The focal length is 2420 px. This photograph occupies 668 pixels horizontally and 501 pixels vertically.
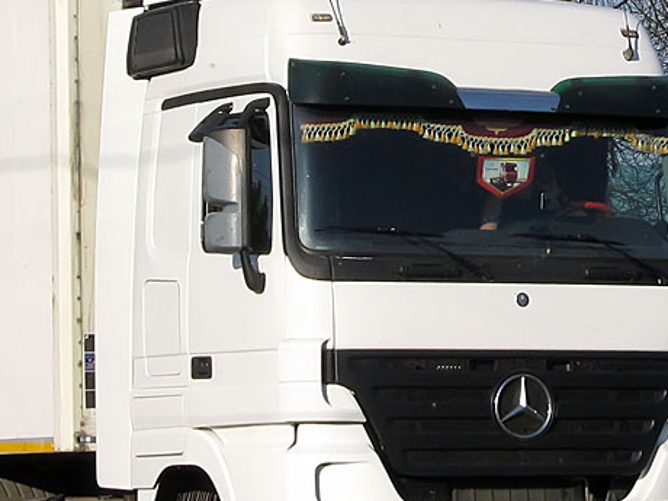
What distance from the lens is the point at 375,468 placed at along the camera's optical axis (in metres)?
11.3

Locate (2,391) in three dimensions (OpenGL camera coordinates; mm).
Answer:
(-1866, -794, -13567)

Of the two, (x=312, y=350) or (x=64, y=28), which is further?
(x=64, y=28)

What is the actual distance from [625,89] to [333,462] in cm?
255

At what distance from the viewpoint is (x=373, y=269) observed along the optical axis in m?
11.3

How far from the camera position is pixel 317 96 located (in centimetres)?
1156

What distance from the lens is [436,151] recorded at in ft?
38.4

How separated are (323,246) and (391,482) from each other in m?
1.14

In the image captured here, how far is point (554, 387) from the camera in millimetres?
11633

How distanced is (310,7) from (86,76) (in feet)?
6.25

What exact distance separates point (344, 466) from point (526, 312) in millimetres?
1173

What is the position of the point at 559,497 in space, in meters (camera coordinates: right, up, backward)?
(1.08, -1.18, -11.71)

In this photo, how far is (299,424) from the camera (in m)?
11.3

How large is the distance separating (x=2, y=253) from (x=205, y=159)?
230 centimetres

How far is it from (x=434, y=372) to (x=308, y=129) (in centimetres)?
129

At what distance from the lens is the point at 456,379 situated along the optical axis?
37.5 ft

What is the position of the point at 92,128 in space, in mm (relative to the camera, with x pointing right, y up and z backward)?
(-1327, 669, -13229)

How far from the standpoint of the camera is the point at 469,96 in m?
11.9

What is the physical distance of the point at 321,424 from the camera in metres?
11.3
